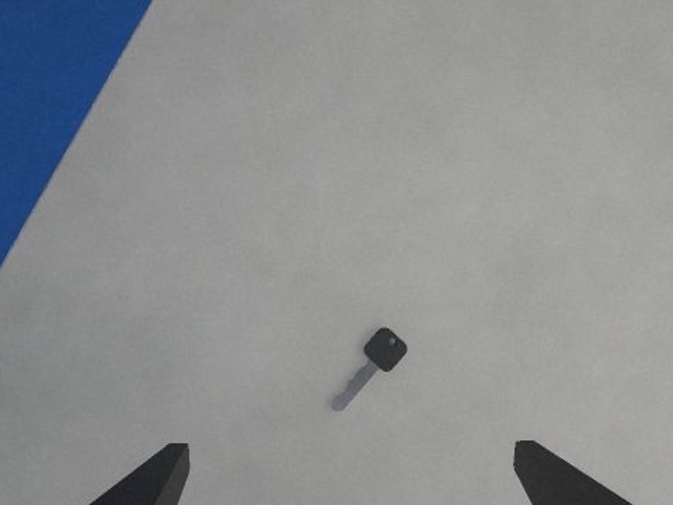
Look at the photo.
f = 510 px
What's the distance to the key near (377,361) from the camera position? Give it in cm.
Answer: 27.6 centimetres
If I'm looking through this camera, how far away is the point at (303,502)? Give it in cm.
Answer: 26.9 centimetres
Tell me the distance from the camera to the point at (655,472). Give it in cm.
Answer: 29.3 centimetres
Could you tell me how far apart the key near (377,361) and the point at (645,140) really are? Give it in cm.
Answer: 21.0 centimetres
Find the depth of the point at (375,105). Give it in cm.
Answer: 28.9 centimetres
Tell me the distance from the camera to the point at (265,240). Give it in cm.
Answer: 27.6 centimetres
